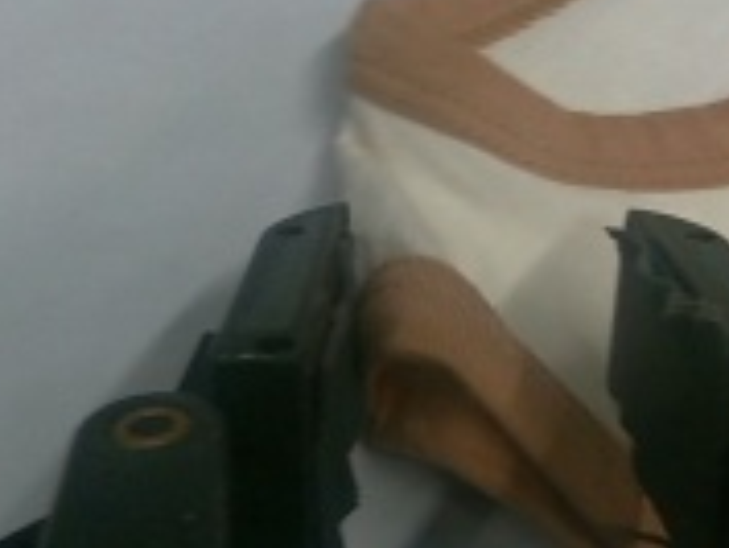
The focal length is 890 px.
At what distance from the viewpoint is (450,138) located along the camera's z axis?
4.10 inches

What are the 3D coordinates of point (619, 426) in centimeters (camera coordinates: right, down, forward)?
(2.6, 1.6, 9.1)

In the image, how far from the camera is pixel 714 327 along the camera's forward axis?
7.2cm

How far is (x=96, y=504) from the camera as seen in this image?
0.062 metres

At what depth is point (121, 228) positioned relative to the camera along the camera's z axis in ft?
0.369

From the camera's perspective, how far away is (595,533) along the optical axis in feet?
0.288

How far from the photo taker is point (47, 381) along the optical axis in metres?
0.105

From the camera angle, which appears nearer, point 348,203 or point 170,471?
point 170,471

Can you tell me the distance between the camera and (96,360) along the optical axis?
10.6 cm

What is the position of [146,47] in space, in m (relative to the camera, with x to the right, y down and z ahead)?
(-0.030, -0.031, 0.123)

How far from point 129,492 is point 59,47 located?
0.080 metres

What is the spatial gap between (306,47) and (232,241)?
0.031m

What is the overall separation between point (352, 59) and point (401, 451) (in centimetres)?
5.7

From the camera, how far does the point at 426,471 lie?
0.300 ft

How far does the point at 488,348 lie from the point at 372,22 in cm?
5.6

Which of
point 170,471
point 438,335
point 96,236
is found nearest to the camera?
point 170,471

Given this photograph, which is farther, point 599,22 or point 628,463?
point 599,22

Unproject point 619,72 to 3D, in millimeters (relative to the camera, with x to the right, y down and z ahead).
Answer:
(36, -29, 124)

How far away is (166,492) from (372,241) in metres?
0.043

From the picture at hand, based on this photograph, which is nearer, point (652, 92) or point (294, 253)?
point (294, 253)

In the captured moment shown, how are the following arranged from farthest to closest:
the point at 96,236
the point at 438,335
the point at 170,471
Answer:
the point at 96,236, the point at 438,335, the point at 170,471

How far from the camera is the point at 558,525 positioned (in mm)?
88

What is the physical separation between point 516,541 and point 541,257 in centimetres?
3.1
